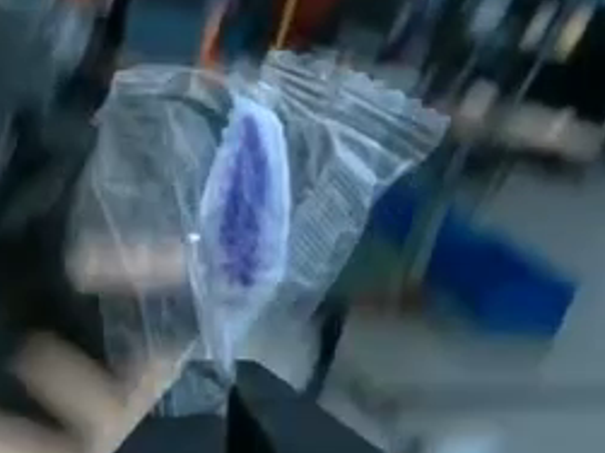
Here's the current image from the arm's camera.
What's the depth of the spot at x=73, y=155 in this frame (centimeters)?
~28.0 centimeters.
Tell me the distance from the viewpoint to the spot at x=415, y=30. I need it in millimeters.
~4034 millimeters.
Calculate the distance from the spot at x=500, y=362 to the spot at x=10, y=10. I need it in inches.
~108.6 inches.
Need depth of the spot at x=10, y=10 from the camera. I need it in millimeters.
~237 millimeters.
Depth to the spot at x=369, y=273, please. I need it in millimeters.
~3042 millimeters.
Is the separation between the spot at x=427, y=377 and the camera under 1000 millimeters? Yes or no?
No.
